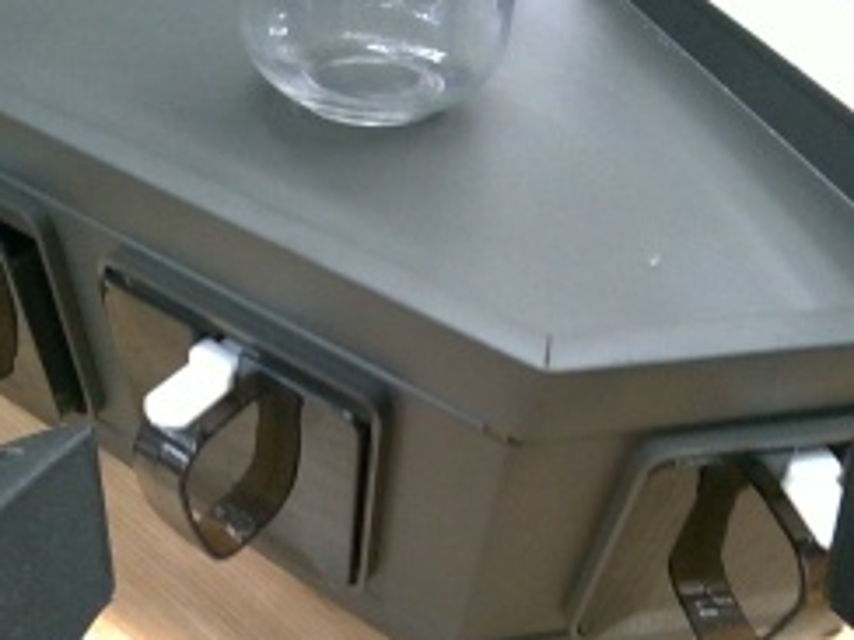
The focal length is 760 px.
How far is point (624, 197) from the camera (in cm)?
21.0
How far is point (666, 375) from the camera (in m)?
0.140
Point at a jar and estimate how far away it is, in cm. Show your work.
Position in the image: (376, 54)
Endpoints: (253, 57), (498, 57)
Apparent size = 498 - 253 = 245 px
Physical size: about 7.0 cm
Depth = focal length * physical size / apparent size = 760 * 7.0 / 245 = 21.7 cm
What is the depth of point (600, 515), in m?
0.175
